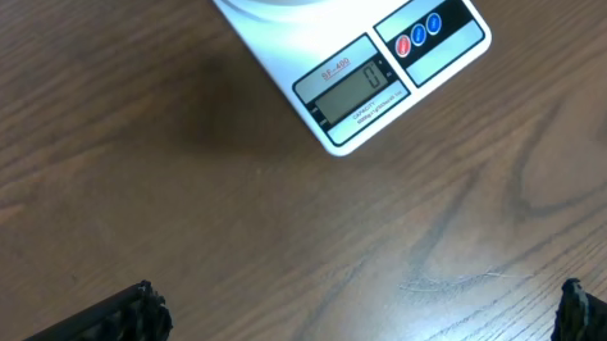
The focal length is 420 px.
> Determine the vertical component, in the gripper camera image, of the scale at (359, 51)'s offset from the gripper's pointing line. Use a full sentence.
In the end effector's frame, the scale's up/down displacement from the approach line is 15 mm up.
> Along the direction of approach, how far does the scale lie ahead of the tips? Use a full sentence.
The scale lies ahead of the gripper tips, along the gripper axis, by 233 mm.
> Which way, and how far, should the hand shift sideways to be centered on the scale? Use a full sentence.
Measured left/right from the fingertips, the scale sits 4 mm left.
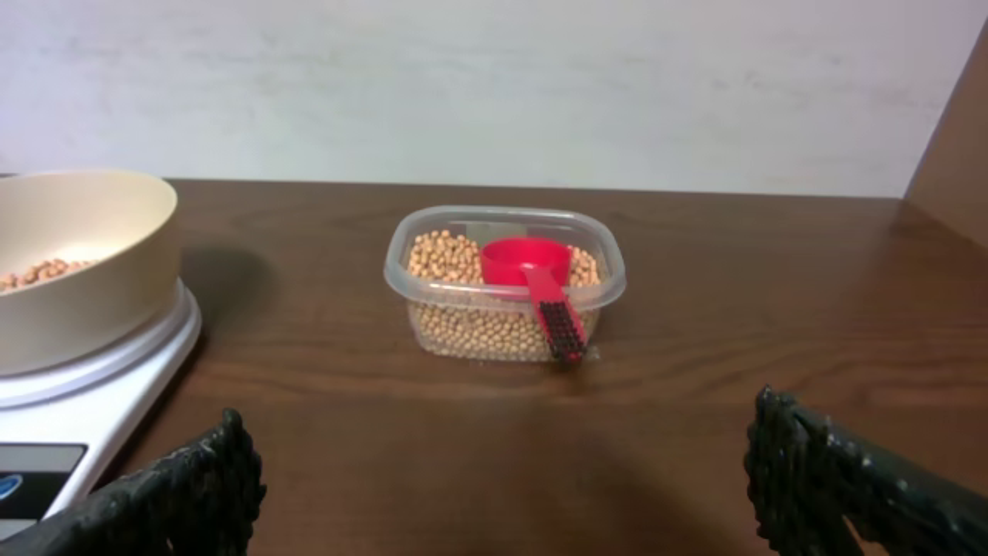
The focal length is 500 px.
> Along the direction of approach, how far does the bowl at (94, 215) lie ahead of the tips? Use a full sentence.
The bowl at (94, 215) lies ahead of the gripper tips, along the gripper axis, by 270 mm.
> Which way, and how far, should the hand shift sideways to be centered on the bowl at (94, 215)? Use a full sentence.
Measured left/right from the fingertips, the bowl at (94, 215) sits 286 mm left.
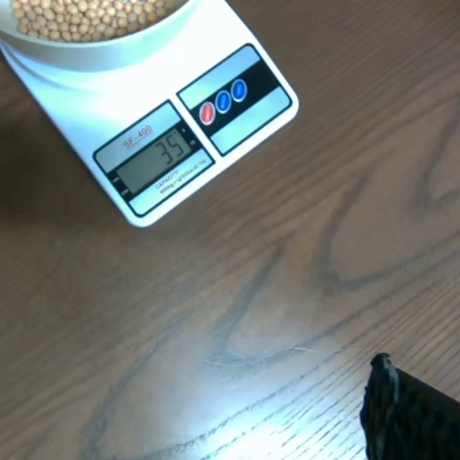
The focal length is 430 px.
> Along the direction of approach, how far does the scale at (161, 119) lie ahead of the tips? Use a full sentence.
The scale lies ahead of the gripper tips, along the gripper axis, by 233 mm.
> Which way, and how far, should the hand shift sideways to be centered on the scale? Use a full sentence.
Measured left/right from the fingertips, the scale sits 4 mm left.
